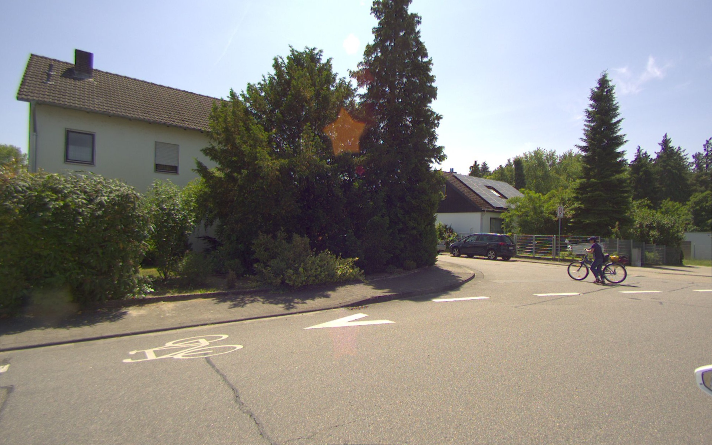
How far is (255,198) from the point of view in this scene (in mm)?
9815

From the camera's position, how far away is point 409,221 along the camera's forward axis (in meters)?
13.0

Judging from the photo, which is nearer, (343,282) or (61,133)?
(343,282)

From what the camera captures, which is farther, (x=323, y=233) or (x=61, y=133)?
(x=61, y=133)

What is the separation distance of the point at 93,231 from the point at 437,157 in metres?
11.2

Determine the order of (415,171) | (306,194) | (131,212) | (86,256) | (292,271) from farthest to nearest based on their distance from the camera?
(415,171)
(306,194)
(292,271)
(131,212)
(86,256)

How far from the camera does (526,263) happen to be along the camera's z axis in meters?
18.7

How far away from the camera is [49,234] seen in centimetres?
589

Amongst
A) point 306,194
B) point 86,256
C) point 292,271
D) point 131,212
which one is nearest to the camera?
point 86,256

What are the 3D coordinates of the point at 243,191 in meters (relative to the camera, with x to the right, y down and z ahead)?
(-3.62, -1.02, 11.47)

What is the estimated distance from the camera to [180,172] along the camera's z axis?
659 inches

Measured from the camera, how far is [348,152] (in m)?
14.0

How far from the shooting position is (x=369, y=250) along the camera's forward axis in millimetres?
11343

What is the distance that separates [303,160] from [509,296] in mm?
6132

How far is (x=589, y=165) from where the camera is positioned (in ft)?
91.1

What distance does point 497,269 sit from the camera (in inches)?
573

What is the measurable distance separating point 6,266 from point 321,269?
18.7ft

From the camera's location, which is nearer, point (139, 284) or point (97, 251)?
point (97, 251)

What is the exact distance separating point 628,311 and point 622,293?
2952 millimetres

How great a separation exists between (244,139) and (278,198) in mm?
1901

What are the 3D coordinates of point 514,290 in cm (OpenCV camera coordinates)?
(405, 164, 947)

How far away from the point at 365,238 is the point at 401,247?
2.52 meters

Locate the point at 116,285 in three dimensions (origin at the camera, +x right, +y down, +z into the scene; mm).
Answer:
(-4310, 1037, 6510)
